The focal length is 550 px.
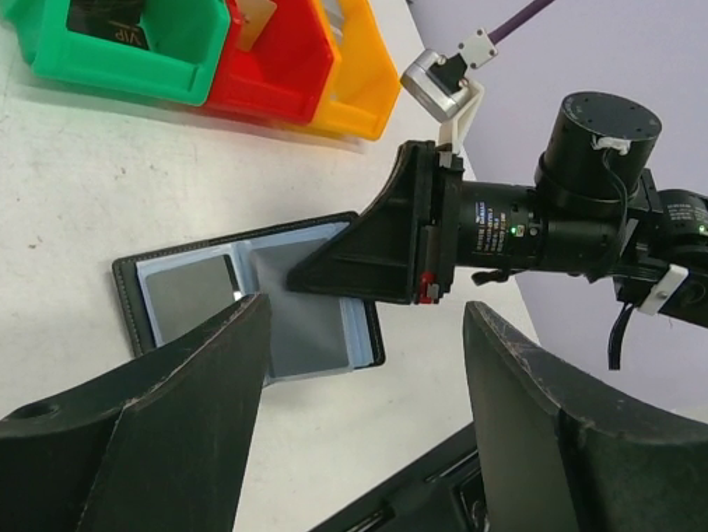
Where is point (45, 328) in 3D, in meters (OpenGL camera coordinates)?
(-0.164, -0.033, -0.302)

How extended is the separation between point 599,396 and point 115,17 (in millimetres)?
441

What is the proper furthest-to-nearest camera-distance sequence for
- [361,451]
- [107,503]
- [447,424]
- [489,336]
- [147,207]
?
[447,424], [361,451], [147,207], [489,336], [107,503]

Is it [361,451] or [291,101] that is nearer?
[361,451]

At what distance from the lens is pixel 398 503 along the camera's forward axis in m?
0.467

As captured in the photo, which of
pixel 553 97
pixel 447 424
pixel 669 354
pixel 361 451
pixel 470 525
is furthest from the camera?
pixel 553 97

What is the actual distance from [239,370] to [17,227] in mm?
249

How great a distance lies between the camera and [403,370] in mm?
537

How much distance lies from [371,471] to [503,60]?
719mm

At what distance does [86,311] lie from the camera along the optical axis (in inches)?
12.68

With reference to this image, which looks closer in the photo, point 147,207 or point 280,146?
point 147,207

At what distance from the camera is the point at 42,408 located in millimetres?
79

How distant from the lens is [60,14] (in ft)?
1.025

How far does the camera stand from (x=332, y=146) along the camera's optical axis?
584 mm

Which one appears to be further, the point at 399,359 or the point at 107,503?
the point at 399,359

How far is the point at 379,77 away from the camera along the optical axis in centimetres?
59.3

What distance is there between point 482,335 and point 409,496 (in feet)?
1.328

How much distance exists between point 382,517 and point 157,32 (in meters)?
0.421

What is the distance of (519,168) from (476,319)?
813mm

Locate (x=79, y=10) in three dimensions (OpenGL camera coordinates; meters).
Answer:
(-0.192, 0.178, -0.385)

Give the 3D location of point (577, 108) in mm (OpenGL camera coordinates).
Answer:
(125, 88, -297)

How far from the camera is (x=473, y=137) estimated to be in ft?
3.062

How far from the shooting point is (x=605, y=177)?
0.972ft
